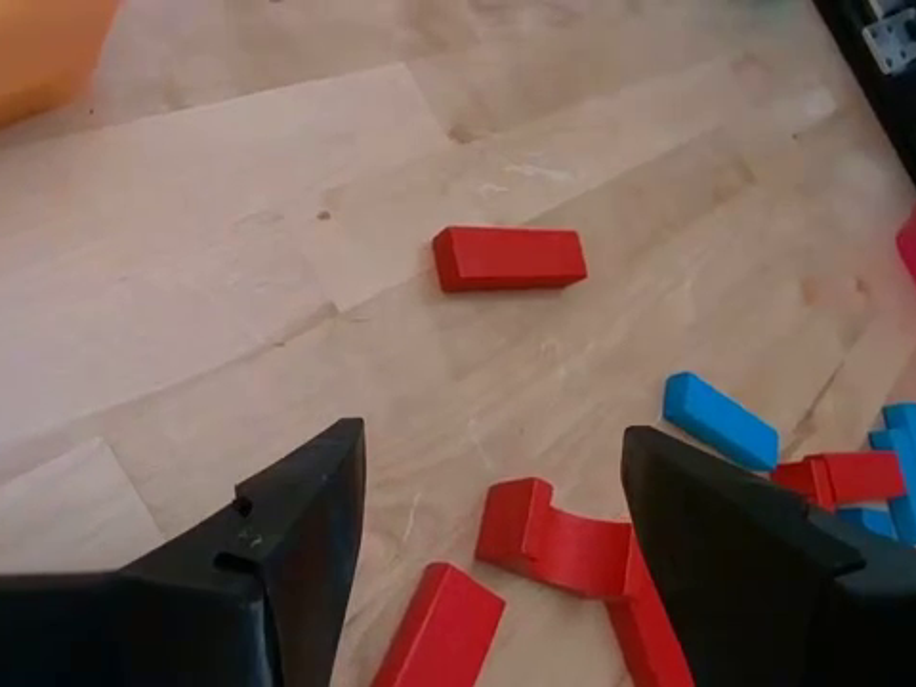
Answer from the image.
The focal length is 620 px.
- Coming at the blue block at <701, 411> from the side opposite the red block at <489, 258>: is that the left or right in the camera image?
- right
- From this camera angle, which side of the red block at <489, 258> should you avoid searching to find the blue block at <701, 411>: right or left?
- left
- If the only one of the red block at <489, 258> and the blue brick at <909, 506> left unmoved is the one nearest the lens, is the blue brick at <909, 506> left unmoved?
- no
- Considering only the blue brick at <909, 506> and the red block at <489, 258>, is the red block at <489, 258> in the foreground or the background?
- the foreground
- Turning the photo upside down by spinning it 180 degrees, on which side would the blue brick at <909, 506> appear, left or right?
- left
